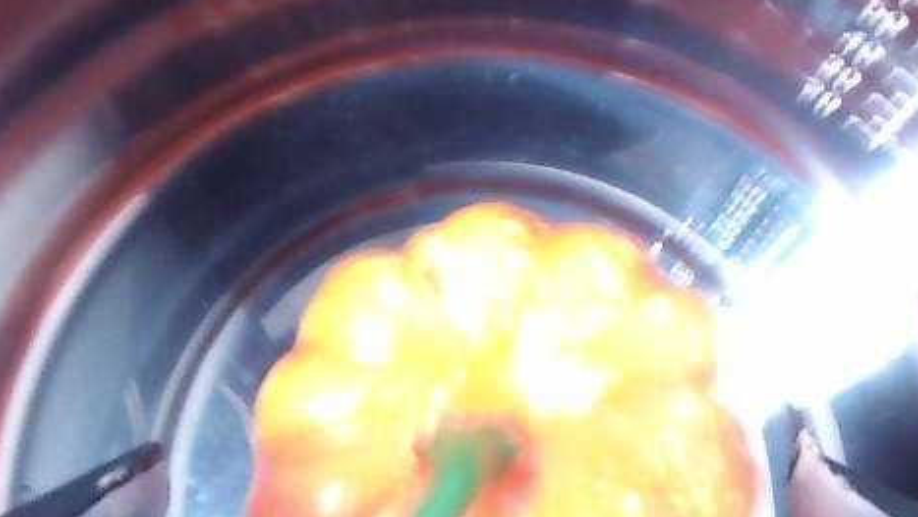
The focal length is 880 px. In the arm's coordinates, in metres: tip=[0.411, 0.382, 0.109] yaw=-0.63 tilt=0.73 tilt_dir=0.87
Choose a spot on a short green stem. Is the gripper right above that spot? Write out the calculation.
Short green stem: pixel (468, 457)
Where the gripper would land: (481, 467)
Gap right in the picture ~ -0.003 m
Gap up in the picture ~ -0.003 m
Picture right, in the arm's axes = (cos(yaw), sin(yaw)) = (cos(-0.63), sin(-0.63)) = (0.808, -0.589)
Picture up, in the arm's axes = (-sin(yaw), cos(yaw)) = (0.589, 0.808)
Move = gap right * picture right + gap up * picture up = -0.003 * (0.808, -0.589) + (-0.003) * (0.589, 0.808) = (-0.004, -0.001) m
Goal = tip + move = (0.411, 0.382) + (-0.004, -0.001) = (0.407, 0.381) m
Distance to move = sqrt((-0.004)**2 + (-0.001)**2) = 0.004 m
Lined up (within 0.02 m)? 0.004 < 0.02, so yes
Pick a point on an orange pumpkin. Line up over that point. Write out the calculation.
Orange pumpkin: pixel (502, 484)
Where the gripper would land: (481, 467)
Gap right in the picture ~ 0.001 m
Gap up in the picture ~ -0.005 m
Picture right, in the arm's axes = (cos(yaw), sin(yaw)) = (cos(-0.63), sin(-0.63)) = (0.808, -0.589)
Picture up, in the arm's axes = (-sin(yaw), cos(yaw)) = (0.589, 0.808)
Move = gap right * picture right + gap up * picture up = 0.001 * (0.808, -0.589) + (-0.005) * (0.589, 0.808) = (-0.002, -0.005) m
Goal = tip + move = (0.411, 0.382) + (-0.002, -0.005) = (0.409, 0.377) m
Distance to move = sqrt((-0.002)**2 + (-0.005)**2) = 0.005 m
Lined up already (within 0.02 m)? 0.005 < 0.02, so yes
